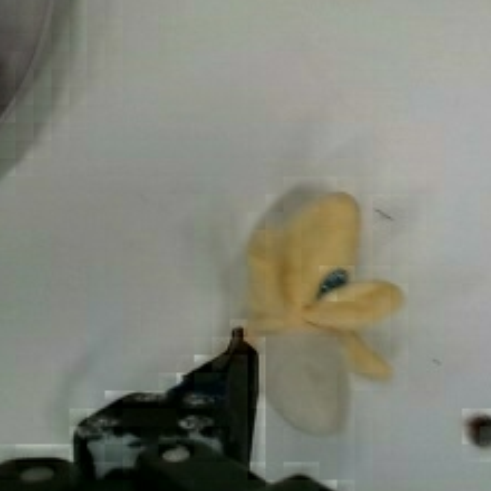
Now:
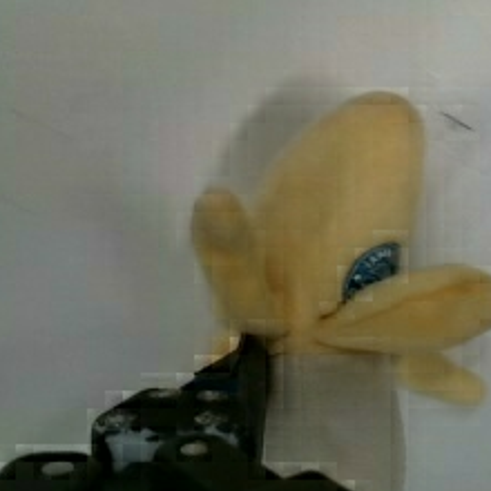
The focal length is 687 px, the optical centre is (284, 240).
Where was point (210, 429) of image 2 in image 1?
on the gripper
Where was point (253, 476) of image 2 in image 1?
on the gripper
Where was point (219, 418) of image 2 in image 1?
on the gripper
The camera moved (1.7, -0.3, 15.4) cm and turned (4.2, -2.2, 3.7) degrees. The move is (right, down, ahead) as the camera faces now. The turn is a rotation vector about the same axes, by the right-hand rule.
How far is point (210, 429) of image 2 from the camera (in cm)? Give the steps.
Same point in image 1: it moves with the camera, so can't triangulate
Depth ≈ 11.4 cm
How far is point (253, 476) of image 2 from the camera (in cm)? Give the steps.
Same point in image 1: it moves with the camera, so can't triangulate
Depth ≈ 9.6 cm
